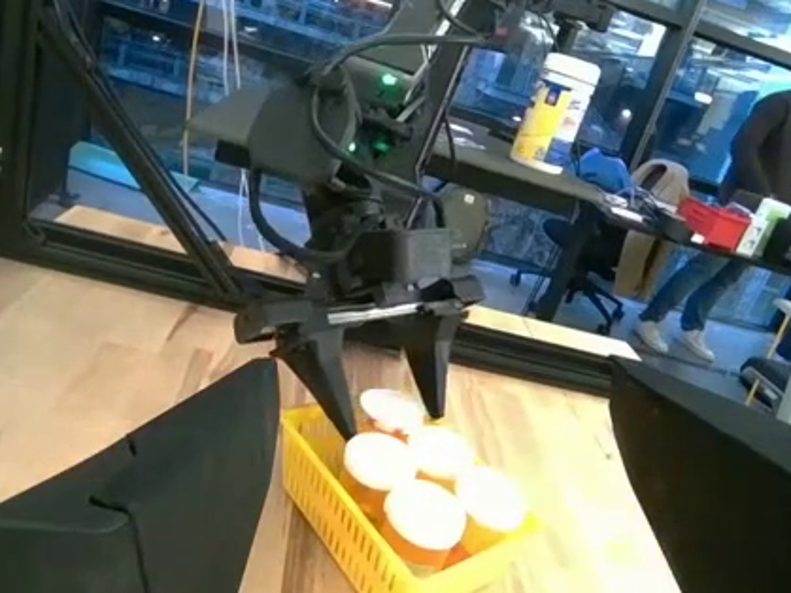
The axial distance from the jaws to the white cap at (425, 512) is 6.7 inches.
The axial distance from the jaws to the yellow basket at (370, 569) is 6.2 inches.
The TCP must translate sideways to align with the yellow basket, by 1.0 inches left.
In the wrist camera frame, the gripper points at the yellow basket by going down.
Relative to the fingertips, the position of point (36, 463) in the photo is lower.
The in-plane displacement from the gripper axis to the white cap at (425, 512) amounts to 0.2 inches right and 7.1 inches down.
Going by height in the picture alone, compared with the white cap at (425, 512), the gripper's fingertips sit higher.
